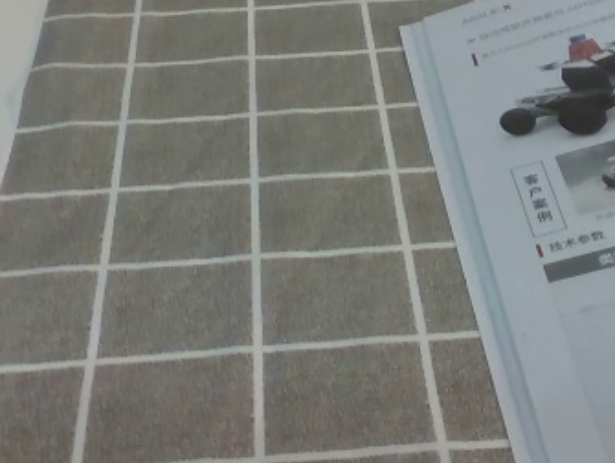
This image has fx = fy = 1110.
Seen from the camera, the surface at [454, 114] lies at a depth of 16.6 in.
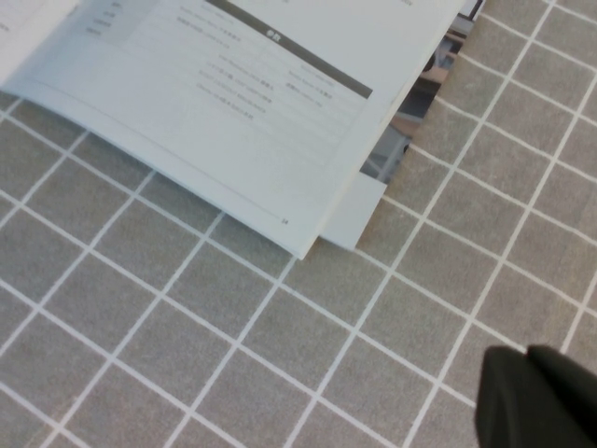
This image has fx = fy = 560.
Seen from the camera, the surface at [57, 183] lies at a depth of 12.5 in.
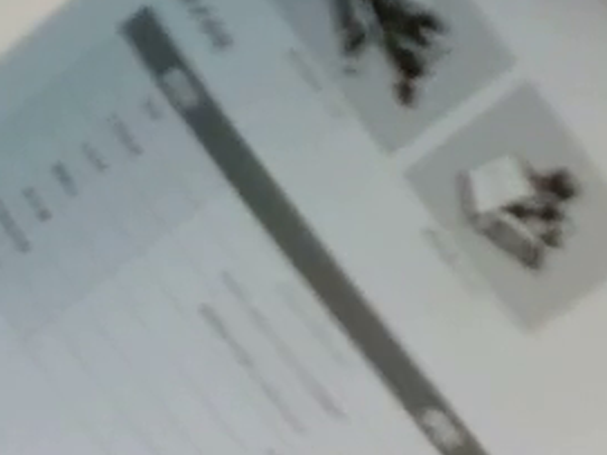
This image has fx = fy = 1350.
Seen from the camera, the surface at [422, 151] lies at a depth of 10.8 in.
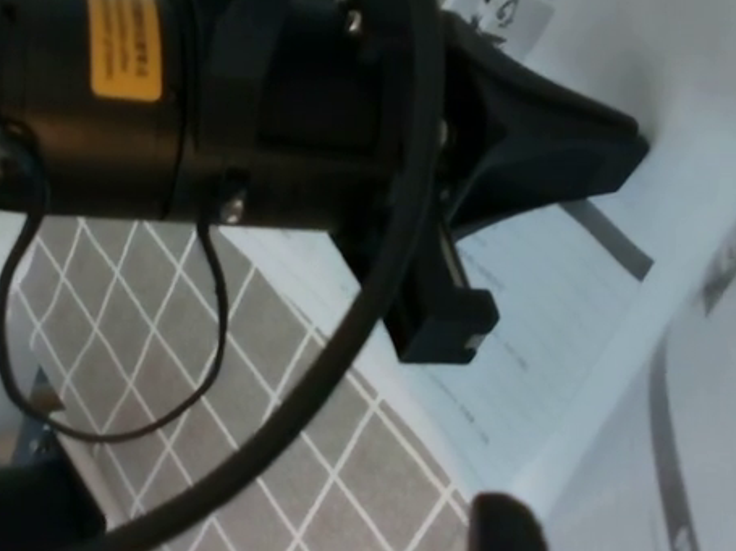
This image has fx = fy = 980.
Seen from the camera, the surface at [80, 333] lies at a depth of 21.8 in.
